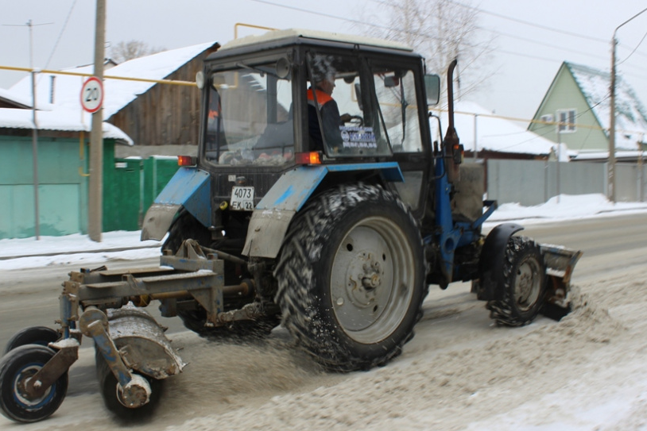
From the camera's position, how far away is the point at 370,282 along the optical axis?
15.7 feet

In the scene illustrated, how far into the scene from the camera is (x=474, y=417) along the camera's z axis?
3769 mm

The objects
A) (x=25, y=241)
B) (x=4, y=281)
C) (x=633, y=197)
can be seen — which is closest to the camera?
(x=4, y=281)

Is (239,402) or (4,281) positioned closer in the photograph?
(239,402)

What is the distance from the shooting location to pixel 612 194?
28136 millimetres

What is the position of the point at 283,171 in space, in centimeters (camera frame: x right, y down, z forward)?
(-29, -31, 480)

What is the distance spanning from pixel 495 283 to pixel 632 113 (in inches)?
1634

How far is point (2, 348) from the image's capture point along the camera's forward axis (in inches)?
218

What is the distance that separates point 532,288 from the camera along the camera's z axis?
6.07 metres

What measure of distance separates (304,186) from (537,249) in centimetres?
258

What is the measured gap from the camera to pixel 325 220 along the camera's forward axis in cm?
437

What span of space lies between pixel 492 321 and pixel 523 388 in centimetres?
193

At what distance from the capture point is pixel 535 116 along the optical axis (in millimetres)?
45342

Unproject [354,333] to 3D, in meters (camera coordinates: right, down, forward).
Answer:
(0.22, 0.84, 4.75)

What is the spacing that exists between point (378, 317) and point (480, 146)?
25.4 m

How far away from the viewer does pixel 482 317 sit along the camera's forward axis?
6.42 meters

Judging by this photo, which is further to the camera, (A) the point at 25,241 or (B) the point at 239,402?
(A) the point at 25,241

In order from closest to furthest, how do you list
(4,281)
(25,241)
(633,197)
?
(4,281), (25,241), (633,197)

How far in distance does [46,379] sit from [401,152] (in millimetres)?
3065

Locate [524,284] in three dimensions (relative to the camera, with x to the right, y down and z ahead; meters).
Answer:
(1.81, 0.62, 6.02)

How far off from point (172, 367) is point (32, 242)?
10.4 metres

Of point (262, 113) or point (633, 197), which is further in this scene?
point (633, 197)

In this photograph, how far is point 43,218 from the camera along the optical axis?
44.8ft
